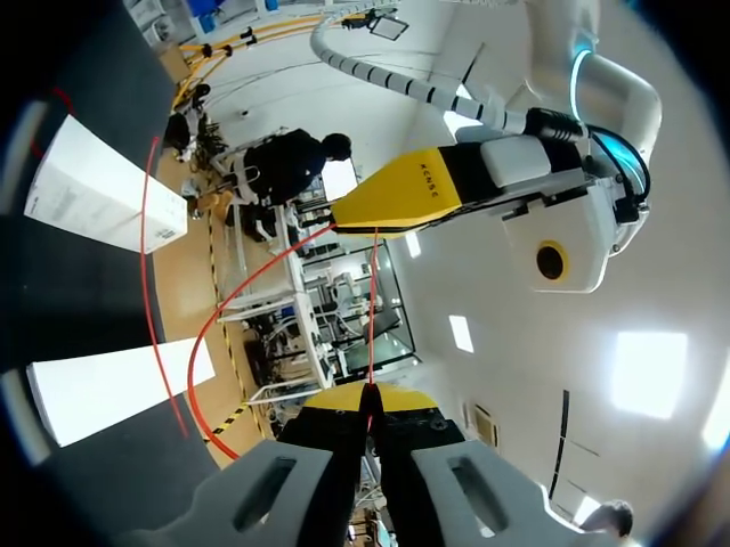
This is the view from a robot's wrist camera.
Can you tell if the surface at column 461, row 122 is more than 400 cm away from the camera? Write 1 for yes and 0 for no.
0

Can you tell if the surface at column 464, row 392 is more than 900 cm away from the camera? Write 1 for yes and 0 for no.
0

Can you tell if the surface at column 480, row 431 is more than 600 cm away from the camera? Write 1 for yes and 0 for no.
0

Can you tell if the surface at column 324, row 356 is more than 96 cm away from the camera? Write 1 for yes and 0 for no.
1

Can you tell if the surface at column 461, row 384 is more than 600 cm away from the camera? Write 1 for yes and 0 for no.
0

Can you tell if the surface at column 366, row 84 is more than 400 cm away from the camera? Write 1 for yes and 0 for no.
0

